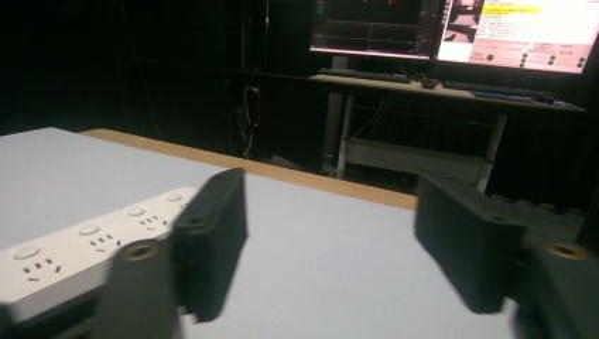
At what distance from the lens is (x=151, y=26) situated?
1468mm

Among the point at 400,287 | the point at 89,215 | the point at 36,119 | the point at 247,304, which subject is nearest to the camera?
the point at 247,304

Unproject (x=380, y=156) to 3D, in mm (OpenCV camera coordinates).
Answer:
(500, -81, 1885)

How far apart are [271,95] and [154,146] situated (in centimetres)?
174.4

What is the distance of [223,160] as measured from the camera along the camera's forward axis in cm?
58.4

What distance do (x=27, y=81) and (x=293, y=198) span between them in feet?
3.69

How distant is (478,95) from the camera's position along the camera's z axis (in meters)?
1.22

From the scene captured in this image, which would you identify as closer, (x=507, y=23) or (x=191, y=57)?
(x=507, y=23)

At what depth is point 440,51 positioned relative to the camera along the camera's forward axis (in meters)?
1.55

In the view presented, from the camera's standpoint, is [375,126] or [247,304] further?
[375,126]

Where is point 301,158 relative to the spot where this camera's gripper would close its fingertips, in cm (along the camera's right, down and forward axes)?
(1.0, -8.4, 221.0)

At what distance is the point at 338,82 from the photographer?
116.2cm

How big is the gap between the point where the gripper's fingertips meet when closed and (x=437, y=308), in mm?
214

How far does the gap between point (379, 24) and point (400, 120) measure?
672 mm

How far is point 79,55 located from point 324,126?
1441 millimetres

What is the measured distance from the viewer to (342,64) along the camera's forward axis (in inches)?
72.20

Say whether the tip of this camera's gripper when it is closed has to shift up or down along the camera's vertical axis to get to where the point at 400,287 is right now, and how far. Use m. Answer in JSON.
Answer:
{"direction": "down", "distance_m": 0.102}

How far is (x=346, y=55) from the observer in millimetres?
1675

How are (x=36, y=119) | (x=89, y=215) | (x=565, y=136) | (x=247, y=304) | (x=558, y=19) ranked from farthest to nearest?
(x=565, y=136) → (x=558, y=19) → (x=36, y=119) → (x=89, y=215) → (x=247, y=304)

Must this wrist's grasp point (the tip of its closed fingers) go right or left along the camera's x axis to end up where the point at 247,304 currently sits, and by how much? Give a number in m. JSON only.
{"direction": "left", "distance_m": 0.050}

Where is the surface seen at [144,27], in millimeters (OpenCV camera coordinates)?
(-720, -661, 1422)

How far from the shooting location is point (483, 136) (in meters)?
1.84

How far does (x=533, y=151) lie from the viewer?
1.88m

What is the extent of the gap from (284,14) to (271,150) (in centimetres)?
97.4

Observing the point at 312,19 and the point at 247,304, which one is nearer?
the point at 247,304

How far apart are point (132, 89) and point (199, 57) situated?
1.439ft

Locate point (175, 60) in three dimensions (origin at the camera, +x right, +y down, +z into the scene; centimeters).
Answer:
(-66.3, -58.8, 164.6)
